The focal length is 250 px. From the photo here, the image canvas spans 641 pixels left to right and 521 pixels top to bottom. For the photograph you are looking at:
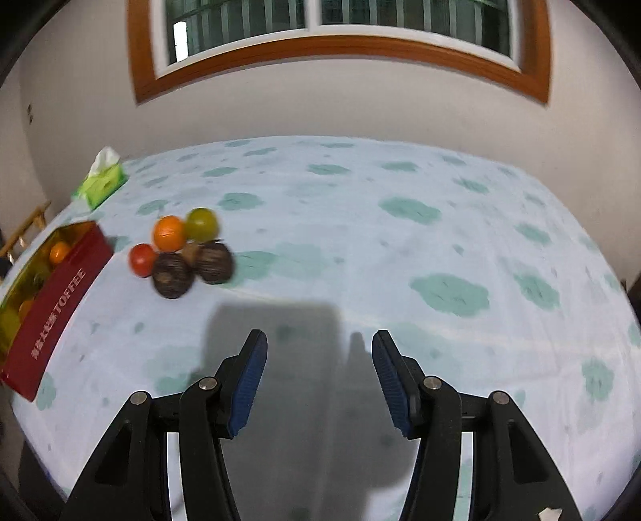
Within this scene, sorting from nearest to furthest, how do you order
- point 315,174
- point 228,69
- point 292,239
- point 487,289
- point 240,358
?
point 240,358 → point 487,289 → point 292,239 → point 315,174 → point 228,69

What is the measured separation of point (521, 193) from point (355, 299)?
405 mm

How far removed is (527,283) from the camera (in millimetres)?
177

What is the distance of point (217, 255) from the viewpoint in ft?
0.611

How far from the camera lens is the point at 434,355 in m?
0.141

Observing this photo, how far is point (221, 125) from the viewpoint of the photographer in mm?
703

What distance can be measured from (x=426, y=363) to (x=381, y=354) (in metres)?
0.060

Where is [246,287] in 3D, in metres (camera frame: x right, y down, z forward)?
(-0.057, 0.012, 0.189)

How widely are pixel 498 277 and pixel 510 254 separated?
50mm

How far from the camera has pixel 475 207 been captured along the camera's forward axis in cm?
27.0

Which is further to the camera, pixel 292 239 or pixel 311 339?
pixel 292 239

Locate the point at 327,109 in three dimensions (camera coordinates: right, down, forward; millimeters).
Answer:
(27, -486, 617)

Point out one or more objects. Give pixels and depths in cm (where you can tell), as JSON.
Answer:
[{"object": "red toffee tin", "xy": [52, 309]}, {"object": "red fruit", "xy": [142, 259], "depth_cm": 19.1}, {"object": "table", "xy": [401, 249], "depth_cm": 21.4}, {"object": "green fruit", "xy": [202, 223], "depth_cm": 21.6}, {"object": "green tissue box", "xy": [102, 182]}]

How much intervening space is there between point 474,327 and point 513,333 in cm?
3.9

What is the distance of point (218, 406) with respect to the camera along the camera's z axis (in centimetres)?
6.7

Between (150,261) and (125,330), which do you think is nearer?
(125,330)

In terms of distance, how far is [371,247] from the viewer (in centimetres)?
21.8

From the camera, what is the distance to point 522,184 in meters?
0.351
